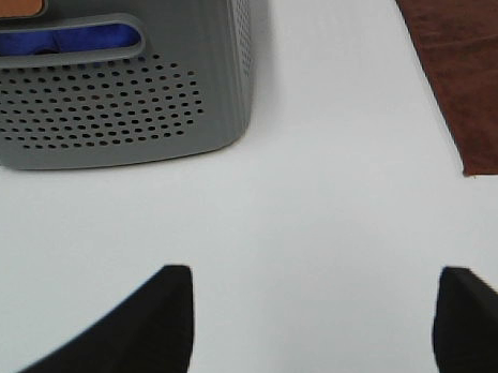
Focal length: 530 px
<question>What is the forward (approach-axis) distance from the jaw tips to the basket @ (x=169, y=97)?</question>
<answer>302 mm in the pointing direction.</answer>
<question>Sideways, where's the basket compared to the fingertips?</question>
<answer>109 mm to the left.</answer>
